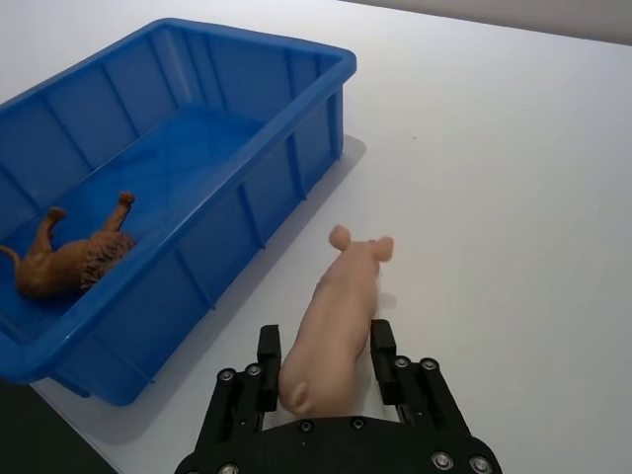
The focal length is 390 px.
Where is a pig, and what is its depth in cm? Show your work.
Position in the image: (341, 297)
Endpoints: (303, 317), (369, 333)
Size in pixels = √((369 - 303)² + (333 - 317)²) = 68 px
Physical size ≈ 2.9 cm
Distance = focal length · physical size / size in pixels = 390 · 2.9 / 68 = 16.6 cm
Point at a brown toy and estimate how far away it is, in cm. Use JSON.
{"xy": [64, 261], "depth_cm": 20.4}
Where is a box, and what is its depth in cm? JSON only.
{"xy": [297, 54], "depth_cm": 26.1}
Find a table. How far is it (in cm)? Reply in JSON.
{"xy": [513, 197], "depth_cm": 25.2}
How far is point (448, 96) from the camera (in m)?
0.332
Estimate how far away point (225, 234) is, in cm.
20.0
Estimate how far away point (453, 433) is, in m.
0.113
